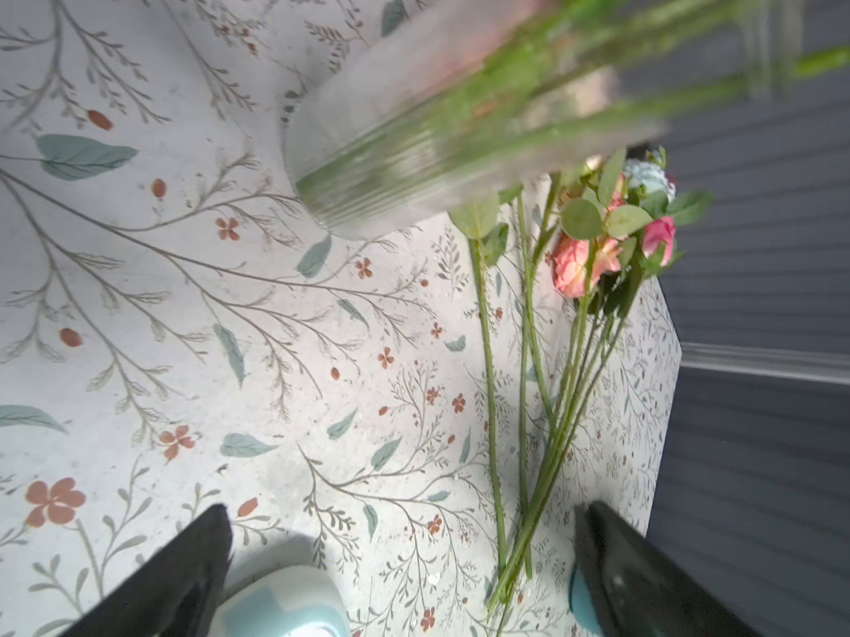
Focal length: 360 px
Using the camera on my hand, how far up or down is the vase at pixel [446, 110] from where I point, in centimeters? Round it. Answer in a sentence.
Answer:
Offset is 9 centimeters up.
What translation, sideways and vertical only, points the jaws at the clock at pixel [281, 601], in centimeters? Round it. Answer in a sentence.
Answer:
Slide 6 centimeters to the left and 12 centimeters down.
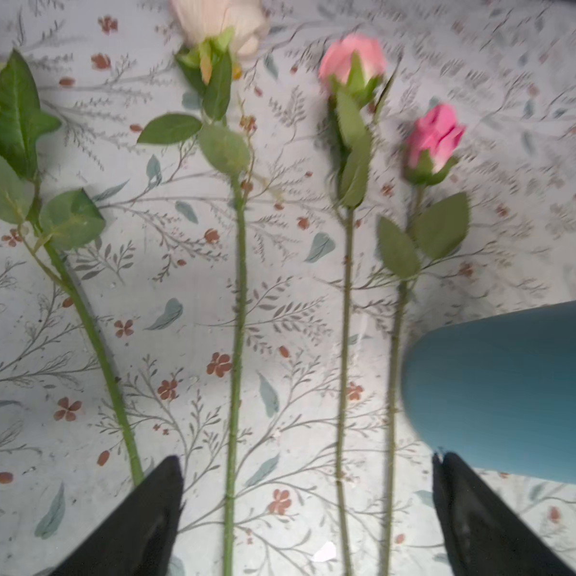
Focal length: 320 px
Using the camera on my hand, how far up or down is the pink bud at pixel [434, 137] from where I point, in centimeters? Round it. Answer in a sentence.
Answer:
Offset is 7 centimeters up.
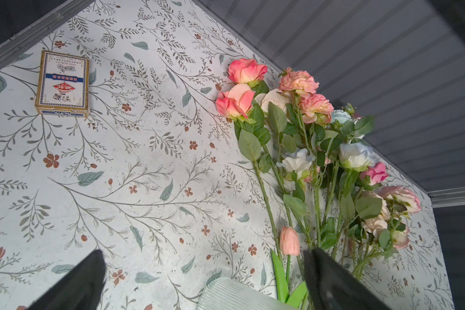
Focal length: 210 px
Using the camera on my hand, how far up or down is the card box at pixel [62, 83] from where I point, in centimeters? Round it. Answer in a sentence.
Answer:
Offset is 3 centimeters up.
